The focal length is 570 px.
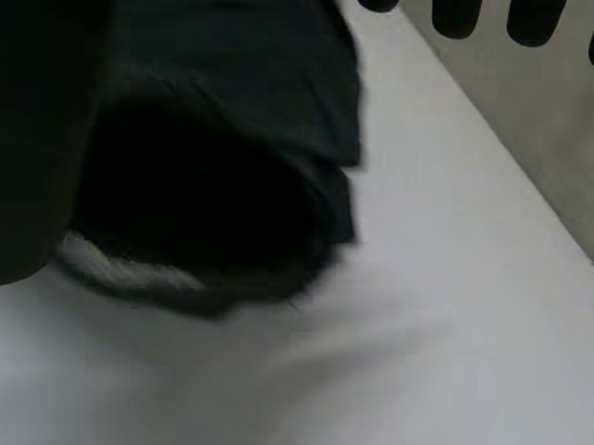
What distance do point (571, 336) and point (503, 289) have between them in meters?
0.085

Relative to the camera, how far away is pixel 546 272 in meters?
0.503

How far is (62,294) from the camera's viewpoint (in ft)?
0.716

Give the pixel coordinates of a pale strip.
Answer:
(138, 272)

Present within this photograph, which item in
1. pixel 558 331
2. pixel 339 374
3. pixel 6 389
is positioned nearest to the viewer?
pixel 6 389

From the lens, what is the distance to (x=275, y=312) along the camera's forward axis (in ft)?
0.888

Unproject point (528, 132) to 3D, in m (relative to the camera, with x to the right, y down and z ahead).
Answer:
(0.284, -0.111, 0.668)

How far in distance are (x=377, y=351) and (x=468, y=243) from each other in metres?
0.182

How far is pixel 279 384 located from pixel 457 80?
0.595m

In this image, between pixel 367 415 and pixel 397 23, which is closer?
pixel 367 415

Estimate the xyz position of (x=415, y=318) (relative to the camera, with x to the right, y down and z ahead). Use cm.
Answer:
(7.1, 5.8, 33.3)

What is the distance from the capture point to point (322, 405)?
0.251 m

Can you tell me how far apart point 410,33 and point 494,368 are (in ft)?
1.721

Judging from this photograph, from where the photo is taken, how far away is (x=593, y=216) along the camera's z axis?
61.3 cm

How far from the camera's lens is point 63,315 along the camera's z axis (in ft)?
0.699

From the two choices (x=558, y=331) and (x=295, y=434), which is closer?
(x=295, y=434)

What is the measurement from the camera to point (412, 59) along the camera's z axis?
2.211ft

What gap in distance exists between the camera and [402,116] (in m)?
0.532
